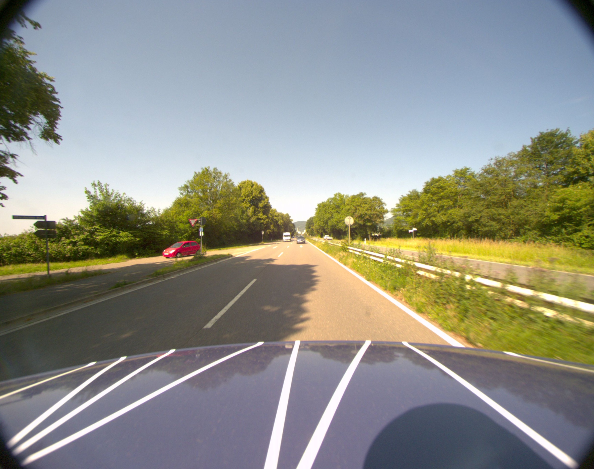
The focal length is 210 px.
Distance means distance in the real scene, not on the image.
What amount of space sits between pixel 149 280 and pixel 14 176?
5590 millimetres

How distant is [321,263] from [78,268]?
1736 centimetres

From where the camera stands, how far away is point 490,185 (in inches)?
1105

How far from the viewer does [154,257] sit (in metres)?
21.8

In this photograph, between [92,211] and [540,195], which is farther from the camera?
[540,195]

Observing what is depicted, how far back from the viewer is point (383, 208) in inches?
1905

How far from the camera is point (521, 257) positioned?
1319cm

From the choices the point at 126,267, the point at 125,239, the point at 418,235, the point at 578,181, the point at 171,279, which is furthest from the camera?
the point at 418,235

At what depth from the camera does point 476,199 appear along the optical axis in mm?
27530

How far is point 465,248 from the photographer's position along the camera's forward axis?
59.2 ft

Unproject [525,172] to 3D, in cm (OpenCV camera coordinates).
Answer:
(2468, -701, 2268)

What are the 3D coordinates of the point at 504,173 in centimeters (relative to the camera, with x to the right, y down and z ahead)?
(2377, -727, 2403)

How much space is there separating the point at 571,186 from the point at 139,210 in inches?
1673

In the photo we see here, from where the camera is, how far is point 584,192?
18295 mm

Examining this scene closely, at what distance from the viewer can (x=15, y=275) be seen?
12.6m

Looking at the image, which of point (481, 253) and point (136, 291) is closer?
point (136, 291)

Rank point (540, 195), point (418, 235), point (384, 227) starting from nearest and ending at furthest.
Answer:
1. point (540, 195)
2. point (418, 235)
3. point (384, 227)

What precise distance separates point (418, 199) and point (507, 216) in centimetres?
2348

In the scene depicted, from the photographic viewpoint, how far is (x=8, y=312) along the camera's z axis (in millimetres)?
5073

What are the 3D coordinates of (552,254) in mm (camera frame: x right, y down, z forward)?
(14204, 1001, 11646)

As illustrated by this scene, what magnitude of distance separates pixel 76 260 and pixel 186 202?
15308 millimetres

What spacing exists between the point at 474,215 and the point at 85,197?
1763 inches

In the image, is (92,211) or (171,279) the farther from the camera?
(92,211)
